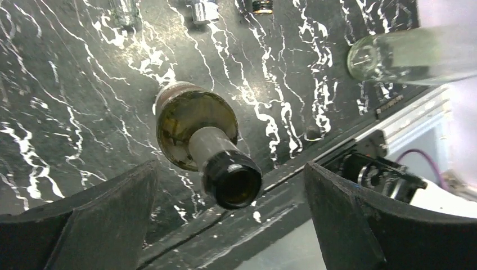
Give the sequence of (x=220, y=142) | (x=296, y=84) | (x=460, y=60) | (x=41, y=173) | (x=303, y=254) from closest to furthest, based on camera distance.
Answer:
(x=220, y=142), (x=460, y=60), (x=41, y=173), (x=296, y=84), (x=303, y=254)

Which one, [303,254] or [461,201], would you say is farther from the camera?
[303,254]

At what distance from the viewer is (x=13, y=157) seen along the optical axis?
33.4 centimetres

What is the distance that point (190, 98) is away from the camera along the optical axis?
202mm

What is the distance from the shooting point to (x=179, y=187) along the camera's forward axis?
0.422 m

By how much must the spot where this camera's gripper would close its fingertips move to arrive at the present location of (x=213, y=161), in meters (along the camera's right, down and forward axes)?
(-0.008, -0.005, -0.026)

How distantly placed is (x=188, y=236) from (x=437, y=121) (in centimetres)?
62.5

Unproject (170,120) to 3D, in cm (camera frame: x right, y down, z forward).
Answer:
(-5.2, -1.3, 20.1)

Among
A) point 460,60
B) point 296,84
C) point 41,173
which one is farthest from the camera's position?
point 296,84

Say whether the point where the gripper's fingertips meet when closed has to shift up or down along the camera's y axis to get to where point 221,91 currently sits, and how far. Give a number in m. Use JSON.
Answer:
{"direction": "up", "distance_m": 0.093}

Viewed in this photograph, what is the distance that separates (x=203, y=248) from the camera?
0.472 metres

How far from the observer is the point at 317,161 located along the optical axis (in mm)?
500

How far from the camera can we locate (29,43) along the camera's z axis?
0.307 meters

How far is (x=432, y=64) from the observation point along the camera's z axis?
0.338 m

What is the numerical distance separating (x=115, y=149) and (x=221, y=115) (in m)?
0.245

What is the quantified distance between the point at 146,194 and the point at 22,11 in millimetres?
330

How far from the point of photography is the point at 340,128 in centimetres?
49.5

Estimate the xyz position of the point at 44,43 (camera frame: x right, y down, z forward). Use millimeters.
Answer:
(-246, -122, 312)

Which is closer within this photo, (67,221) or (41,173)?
(67,221)

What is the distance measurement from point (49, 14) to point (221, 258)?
1.599 ft

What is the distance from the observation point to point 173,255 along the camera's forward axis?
45.6 centimetres

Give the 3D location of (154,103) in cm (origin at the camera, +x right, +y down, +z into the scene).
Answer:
(-12.3, -5.2, 37.2)

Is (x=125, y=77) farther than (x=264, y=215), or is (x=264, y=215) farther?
(x=264, y=215)

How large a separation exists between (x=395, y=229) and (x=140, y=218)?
10.6 centimetres

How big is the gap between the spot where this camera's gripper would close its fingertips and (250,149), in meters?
0.297

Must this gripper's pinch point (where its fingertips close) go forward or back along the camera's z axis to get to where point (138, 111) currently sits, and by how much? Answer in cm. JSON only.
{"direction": "forward", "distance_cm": 22.0}
